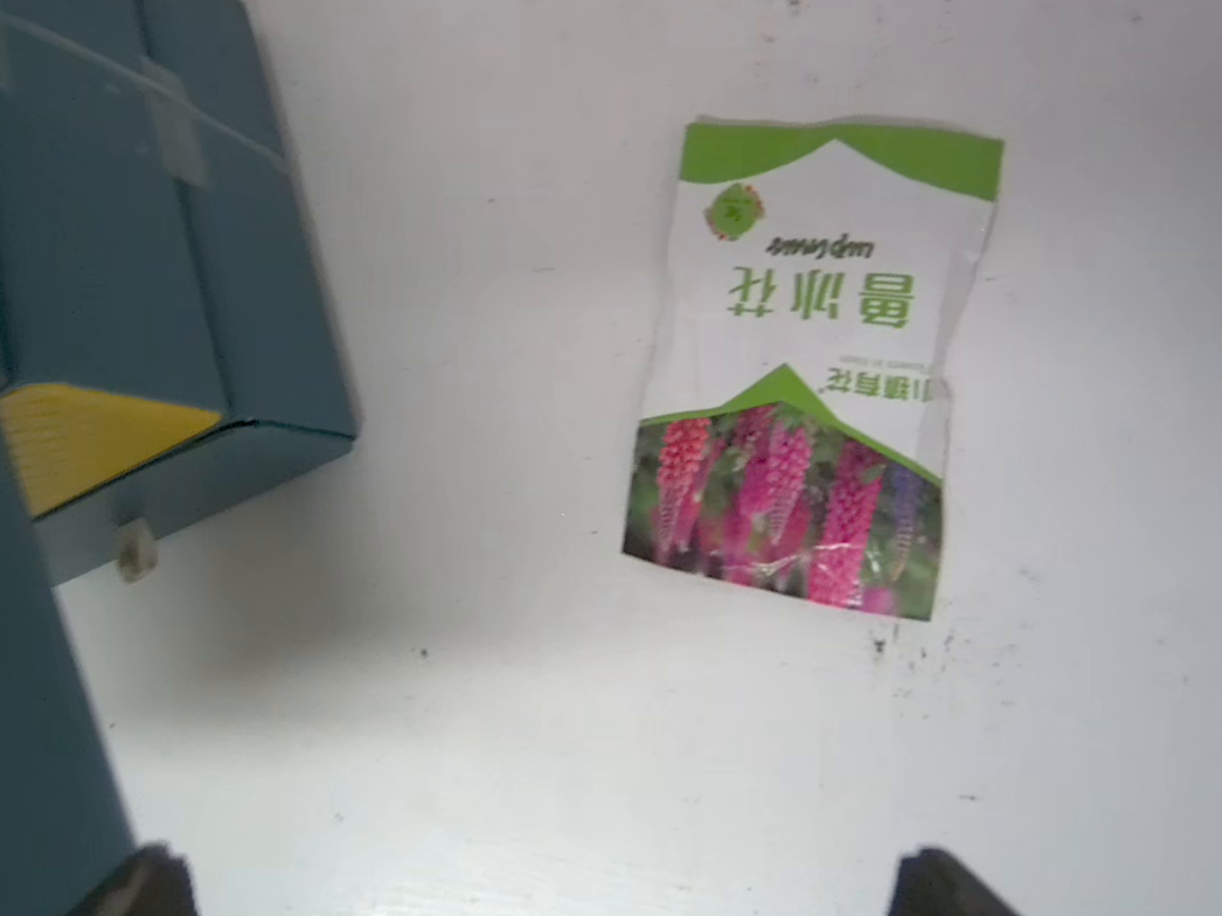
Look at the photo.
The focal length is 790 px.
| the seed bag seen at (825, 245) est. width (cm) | 9 |
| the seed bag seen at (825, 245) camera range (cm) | 26 |
